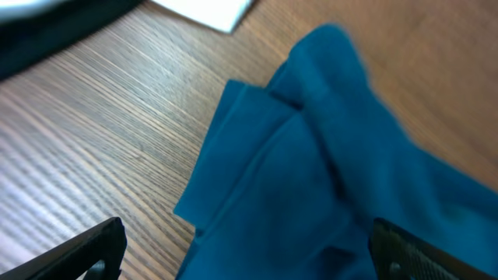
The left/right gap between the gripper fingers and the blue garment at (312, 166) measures 4.4 cm to the right.
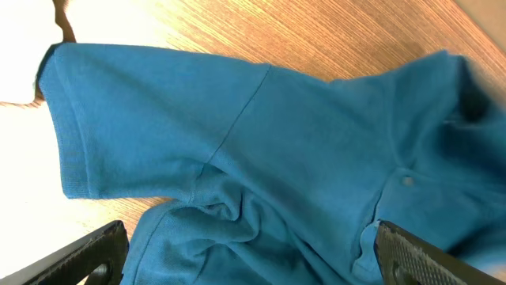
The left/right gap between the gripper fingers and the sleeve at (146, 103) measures 9.7 cm to the left.
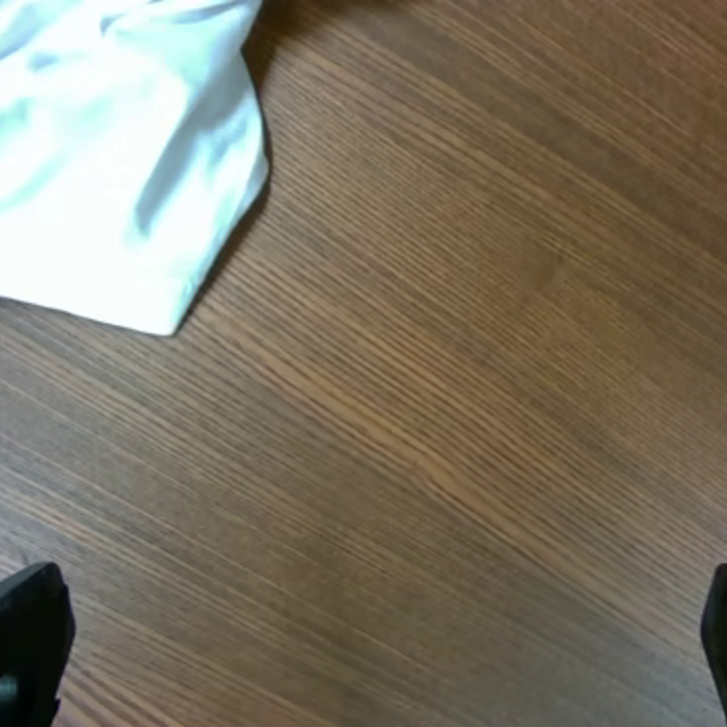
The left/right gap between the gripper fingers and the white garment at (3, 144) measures 11.4 cm to the left.
